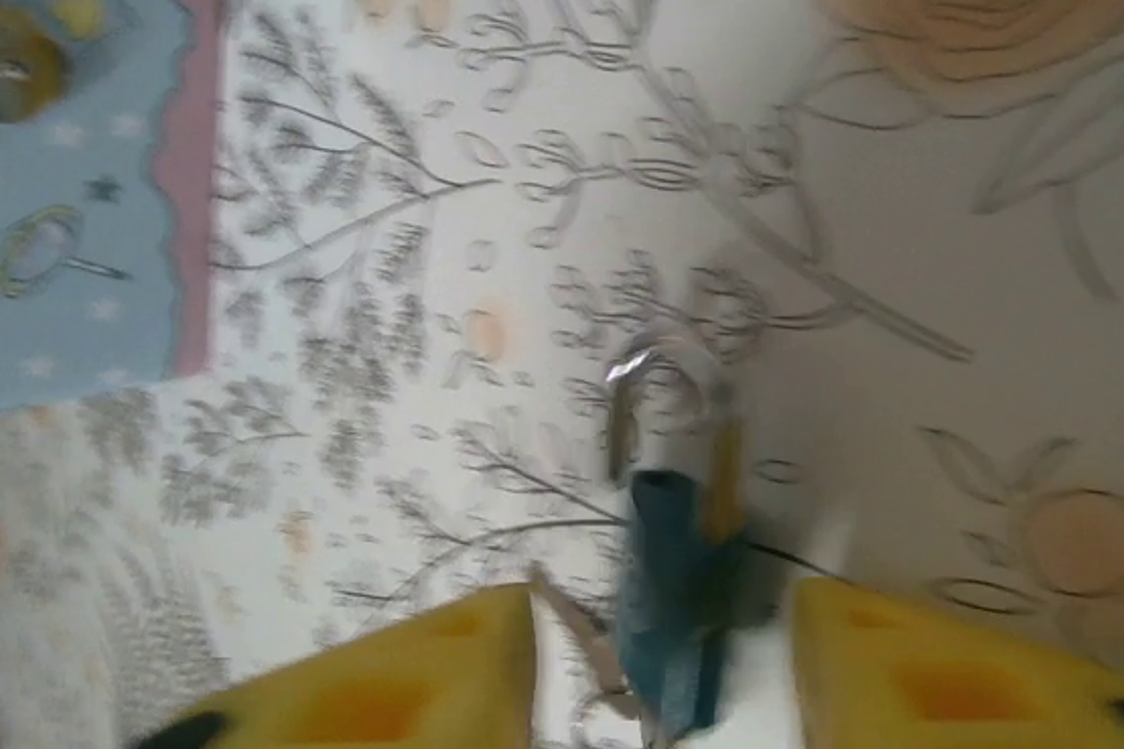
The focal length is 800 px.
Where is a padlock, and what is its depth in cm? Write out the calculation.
Location: (686, 549)
Endpoints: (628, 536), (743, 531)
Apparent span = √((743 - 628)² + (536 - 531)²) = 115 px
True span ≈ 1.5 cm
Depth = focal length × true span / apparent span = 800 × 1.5 / 115 = 10.4 cm
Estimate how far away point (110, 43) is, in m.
0.165
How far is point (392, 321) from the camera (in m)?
0.153
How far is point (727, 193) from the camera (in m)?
0.100
